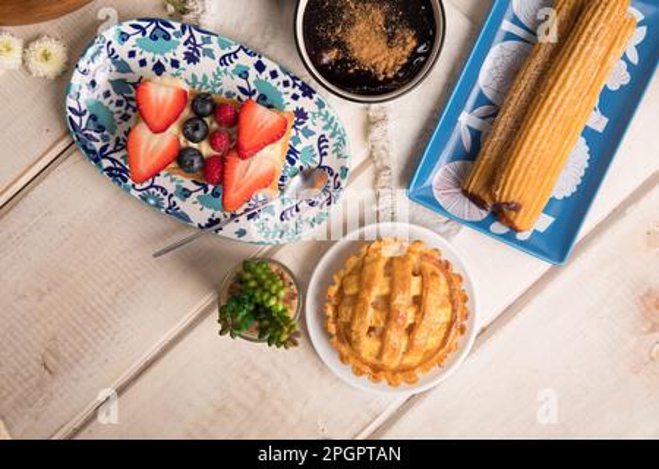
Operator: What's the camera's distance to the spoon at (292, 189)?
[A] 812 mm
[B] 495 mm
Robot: A
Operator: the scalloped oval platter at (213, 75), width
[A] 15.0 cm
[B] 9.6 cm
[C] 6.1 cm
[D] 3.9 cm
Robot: A
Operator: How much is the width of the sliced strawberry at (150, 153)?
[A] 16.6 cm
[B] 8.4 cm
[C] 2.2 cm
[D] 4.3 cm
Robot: D
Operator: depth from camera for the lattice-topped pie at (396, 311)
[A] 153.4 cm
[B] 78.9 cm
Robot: B
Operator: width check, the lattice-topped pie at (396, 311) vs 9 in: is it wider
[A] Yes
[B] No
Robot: B
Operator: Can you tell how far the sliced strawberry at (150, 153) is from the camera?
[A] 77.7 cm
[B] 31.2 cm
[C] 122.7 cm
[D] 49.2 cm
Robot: A
